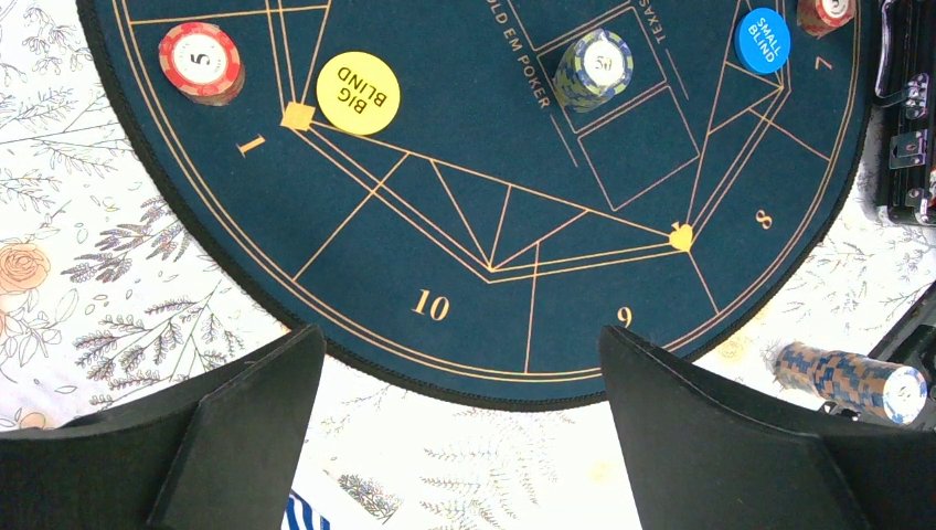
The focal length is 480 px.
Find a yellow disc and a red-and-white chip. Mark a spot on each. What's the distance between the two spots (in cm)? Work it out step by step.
Yellow disc: pixel (355, 87), depth ≈ 29.5 cm
Red-and-white chip: pixel (200, 55), depth ≈ 26.0 cm
Difference across the image ≈ 7.8 cm
Depth difference = 29.5 − 26.0 = 3.5 cm
Total distance = √(difference across the image² + depth difference²) = √(7.8² + 3.5²) = 8.5 cm
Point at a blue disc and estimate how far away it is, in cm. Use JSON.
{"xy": [762, 35], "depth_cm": 37.1}
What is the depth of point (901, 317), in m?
0.438
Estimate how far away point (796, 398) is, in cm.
40.8
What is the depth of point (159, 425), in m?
0.070
